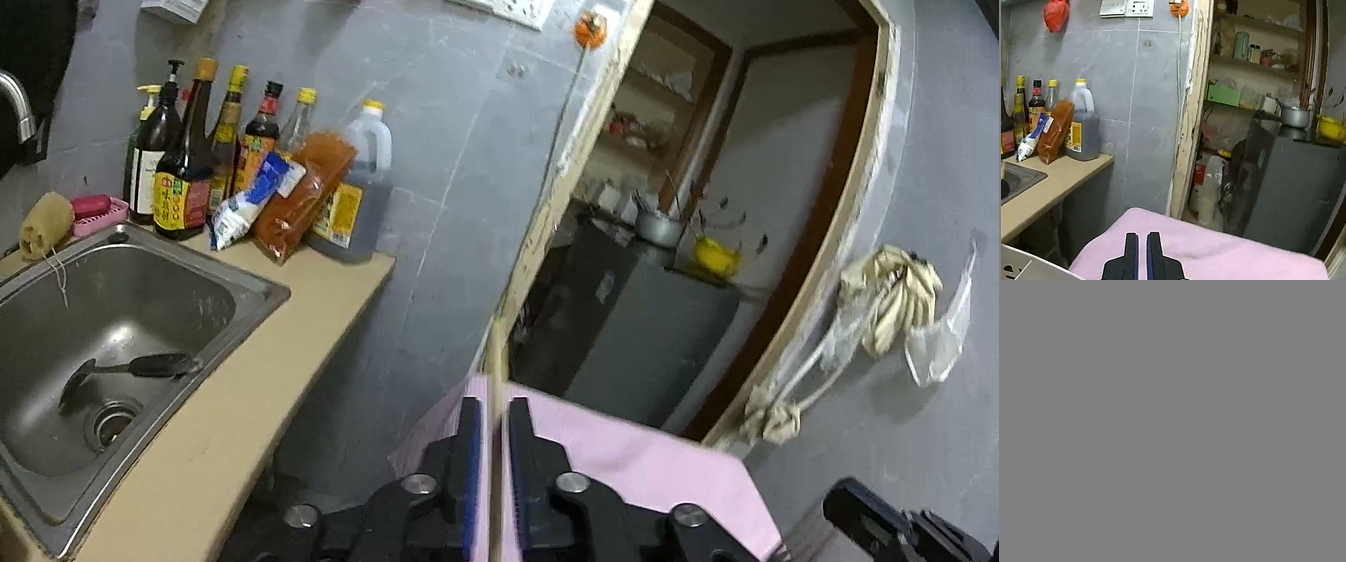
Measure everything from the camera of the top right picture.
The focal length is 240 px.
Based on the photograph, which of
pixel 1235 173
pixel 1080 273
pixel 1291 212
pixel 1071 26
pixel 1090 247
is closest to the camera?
pixel 1080 273

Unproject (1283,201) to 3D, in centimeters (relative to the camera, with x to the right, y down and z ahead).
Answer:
(56.2, 28.2, 106.1)

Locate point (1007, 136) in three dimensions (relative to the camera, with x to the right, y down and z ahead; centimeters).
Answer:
(-52.3, -3.3, 61.1)

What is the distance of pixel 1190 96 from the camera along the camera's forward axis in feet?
2.28

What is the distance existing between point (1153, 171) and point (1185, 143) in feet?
0.46

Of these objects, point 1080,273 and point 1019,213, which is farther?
point 1019,213

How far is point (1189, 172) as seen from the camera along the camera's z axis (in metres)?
0.79

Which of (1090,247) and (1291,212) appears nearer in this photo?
(1090,247)

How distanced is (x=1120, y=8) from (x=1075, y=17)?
16.8 centimetres

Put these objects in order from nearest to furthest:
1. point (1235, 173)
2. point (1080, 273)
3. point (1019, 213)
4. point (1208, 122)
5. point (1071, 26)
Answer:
point (1080, 273)
point (1019, 213)
point (1071, 26)
point (1235, 173)
point (1208, 122)

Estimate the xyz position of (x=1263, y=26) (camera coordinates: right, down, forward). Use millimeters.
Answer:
(798, -999, 1754)

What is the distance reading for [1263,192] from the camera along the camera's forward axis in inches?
41.96

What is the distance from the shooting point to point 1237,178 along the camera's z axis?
162.4 centimetres

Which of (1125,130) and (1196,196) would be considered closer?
(1125,130)

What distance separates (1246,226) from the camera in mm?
1134

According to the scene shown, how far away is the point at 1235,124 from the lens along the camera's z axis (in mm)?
1974

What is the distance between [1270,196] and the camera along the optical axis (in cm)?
106.6

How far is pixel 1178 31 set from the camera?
644 mm

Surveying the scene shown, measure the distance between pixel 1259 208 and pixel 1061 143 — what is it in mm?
947

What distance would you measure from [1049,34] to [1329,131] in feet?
4.48

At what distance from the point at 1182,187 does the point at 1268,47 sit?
1.65 meters

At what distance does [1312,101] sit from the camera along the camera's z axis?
5.476 ft

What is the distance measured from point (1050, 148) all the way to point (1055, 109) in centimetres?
12.8
